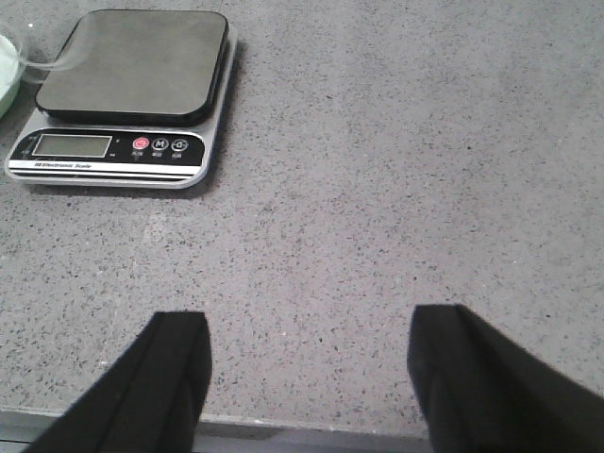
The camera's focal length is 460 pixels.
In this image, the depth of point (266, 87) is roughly 42.3 cm.
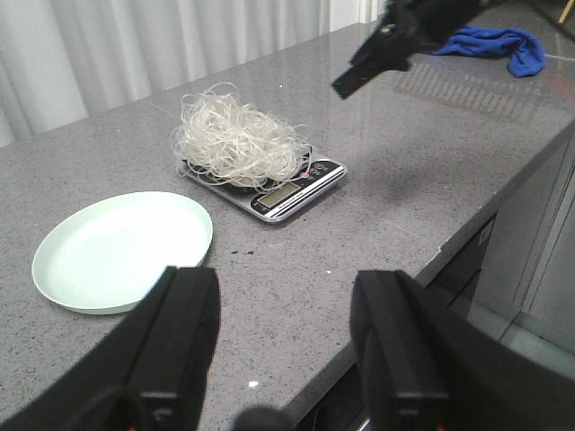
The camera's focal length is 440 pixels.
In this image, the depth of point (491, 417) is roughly 6.6 cm.
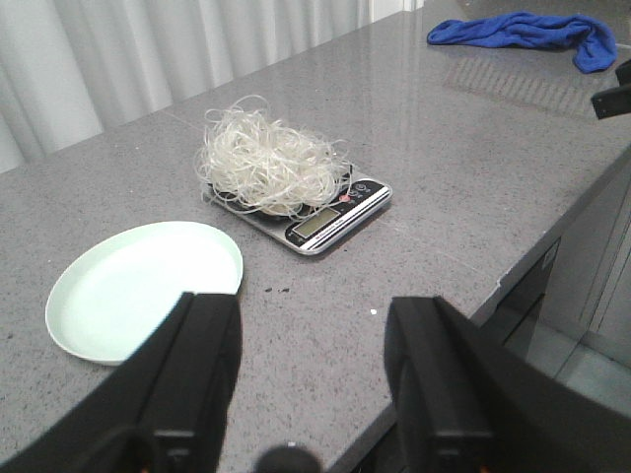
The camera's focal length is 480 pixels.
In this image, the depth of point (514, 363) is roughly 8.3 cm.
